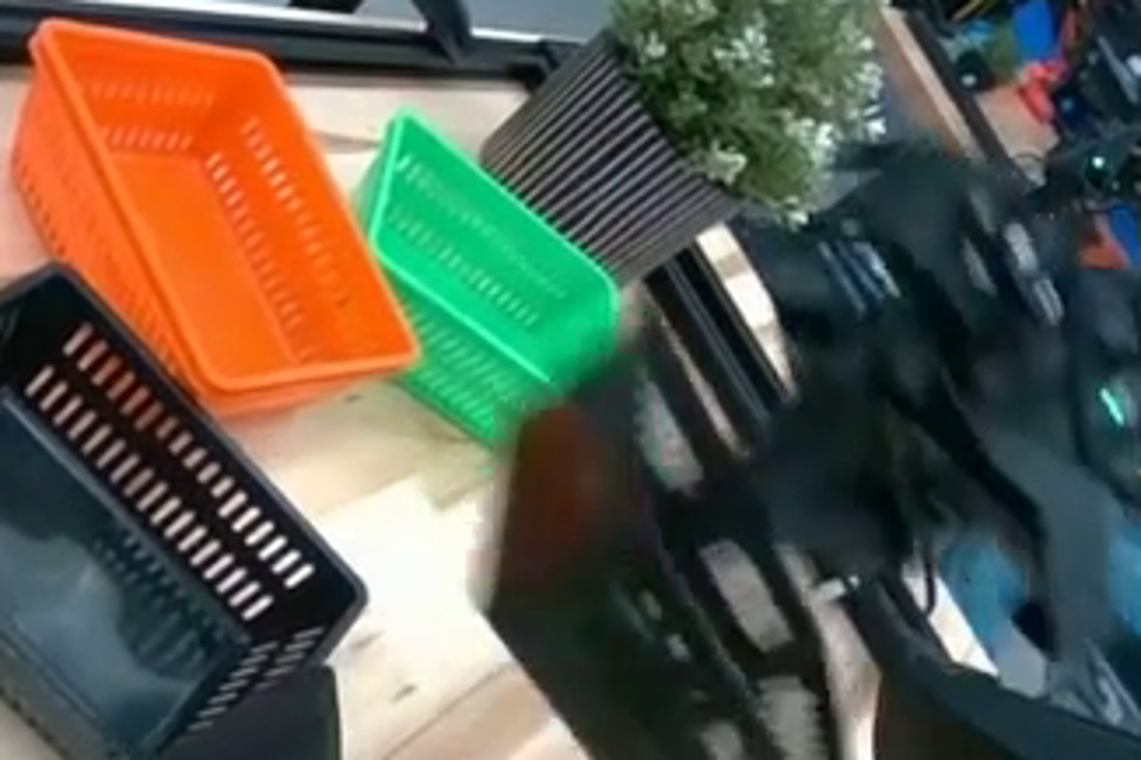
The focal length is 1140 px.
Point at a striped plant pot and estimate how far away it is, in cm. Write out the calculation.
Pixel: (582, 155)
Edges: (540, 93), (667, 260)
Apparent span = sqrt((667 - 540)^2 + (260 - 93)^2) = 210 px
Real span: about 12.7 cm
Depth = focal length * real span / apparent span = 1140 * 12.7 / 210 = 68.9 cm
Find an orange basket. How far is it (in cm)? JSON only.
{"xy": [187, 204], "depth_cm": 49.8}
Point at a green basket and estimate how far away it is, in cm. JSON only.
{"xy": [505, 295], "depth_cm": 63.2}
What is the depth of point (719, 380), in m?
0.815
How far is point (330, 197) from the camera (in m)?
0.482
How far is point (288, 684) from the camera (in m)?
0.100
